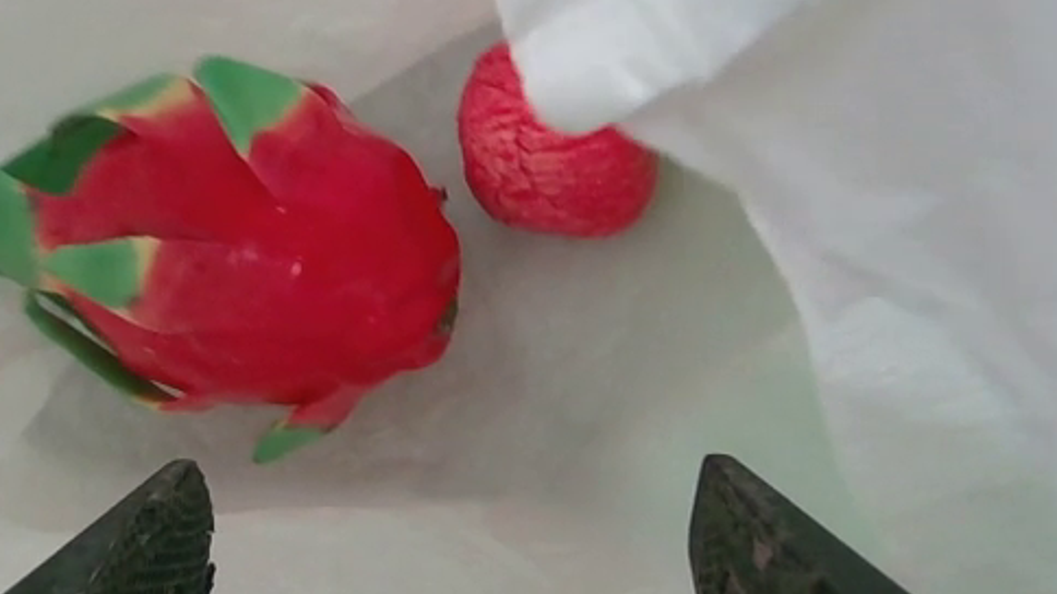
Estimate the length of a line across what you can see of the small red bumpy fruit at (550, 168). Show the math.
Actual size ≈ 6.4 cm
Endpoints: (461, 103), (629, 226)
Size in pixels = √((629 - 461)² + (226 - 103)²) = 208 px
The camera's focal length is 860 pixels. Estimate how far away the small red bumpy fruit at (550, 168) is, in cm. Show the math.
Depth = focal length · actual size / size in pixels = 860 · 6.4 / 208 = 26.5 cm
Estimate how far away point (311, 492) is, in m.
0.270
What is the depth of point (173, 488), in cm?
8.4
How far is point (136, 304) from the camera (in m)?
0.213
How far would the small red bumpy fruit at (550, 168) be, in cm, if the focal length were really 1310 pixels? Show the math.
Depth = focal length · actual size / size in pixels = 1310 · 6.4 / 208 = 40.3 cm
